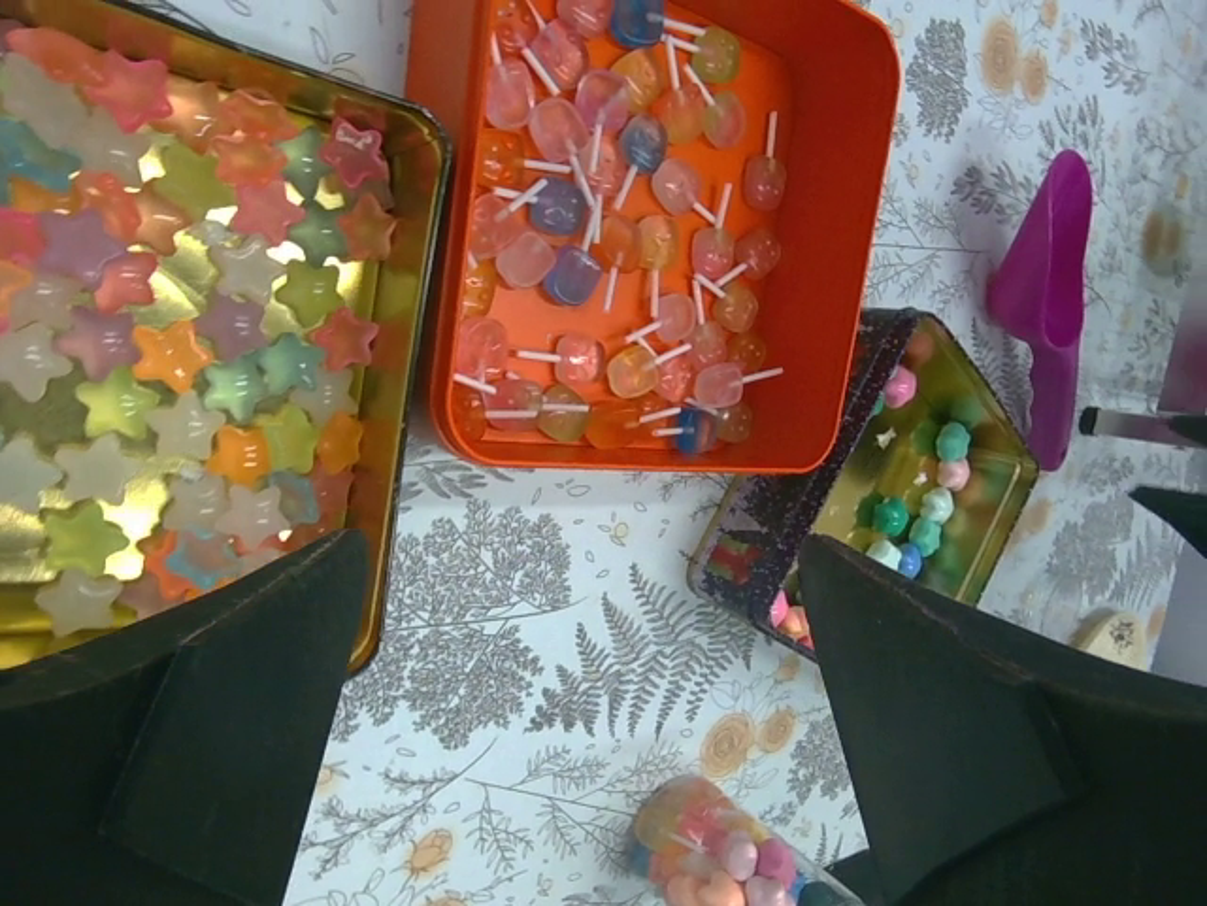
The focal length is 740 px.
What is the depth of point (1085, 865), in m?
0.07
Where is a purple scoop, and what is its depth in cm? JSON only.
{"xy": [1038, 287], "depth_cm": 42.4}
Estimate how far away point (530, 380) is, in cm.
28.9
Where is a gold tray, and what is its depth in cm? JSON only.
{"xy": [387, 291], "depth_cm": 24.4}
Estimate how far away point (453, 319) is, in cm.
21.6
